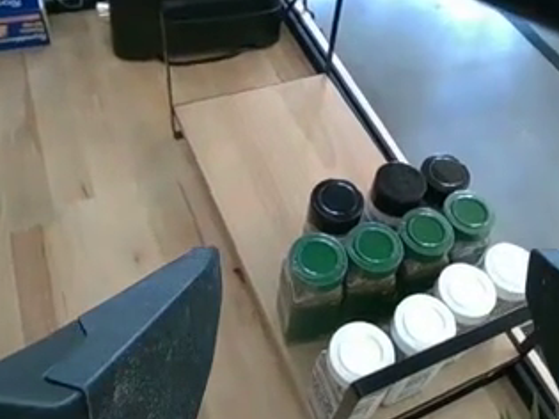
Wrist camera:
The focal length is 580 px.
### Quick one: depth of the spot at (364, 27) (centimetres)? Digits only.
222.7

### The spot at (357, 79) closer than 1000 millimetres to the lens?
No

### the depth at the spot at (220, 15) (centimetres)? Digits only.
74.8

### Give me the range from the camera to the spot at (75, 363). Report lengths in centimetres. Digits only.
6.6

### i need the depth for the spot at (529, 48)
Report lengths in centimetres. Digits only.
221.6

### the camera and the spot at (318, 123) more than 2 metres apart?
No

